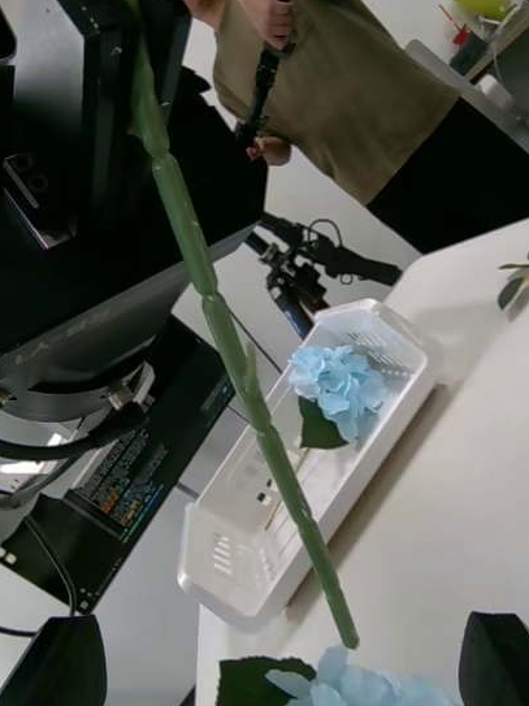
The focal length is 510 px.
Pick the farther one: pixel (237, 496) or pixel (255, 300).
Pixel (255, 300)
Which is closest to the camera between pixel (442, 588) and pixel (312, 312)?
Pixel (442, 588)
Camera-to-pixel (337, 460) range? Report lengths in m. Roughly is fine.
Roughly 0.66 m
Based on this photo, what's the distance between pixel (255, 300) and pixel (337, 460)? Report lengths in m. Roughly is fine.
Roughly 1.66 m
